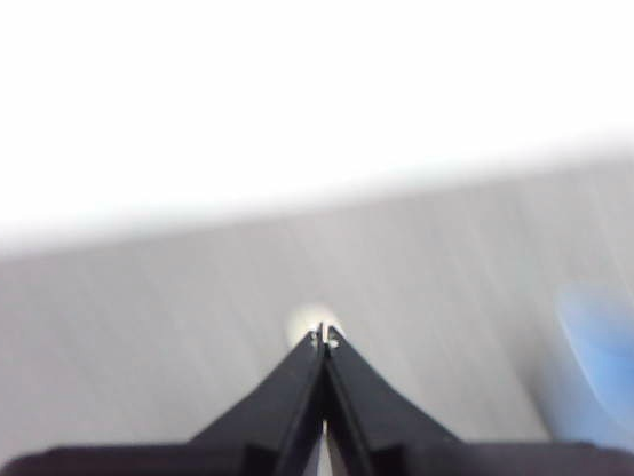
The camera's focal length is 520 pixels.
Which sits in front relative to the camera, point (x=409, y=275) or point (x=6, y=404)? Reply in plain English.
Point (x=6, y=404) is closer to the camera.
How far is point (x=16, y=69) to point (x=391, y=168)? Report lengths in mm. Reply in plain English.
approx 541 mm
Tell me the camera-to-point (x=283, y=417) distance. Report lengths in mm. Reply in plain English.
Somewhere near 87 mm.
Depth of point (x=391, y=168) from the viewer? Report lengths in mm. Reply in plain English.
It's roughly 861 mm from the lens.
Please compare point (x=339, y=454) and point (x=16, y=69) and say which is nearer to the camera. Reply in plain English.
The nearer one is point (x=339, y=454).
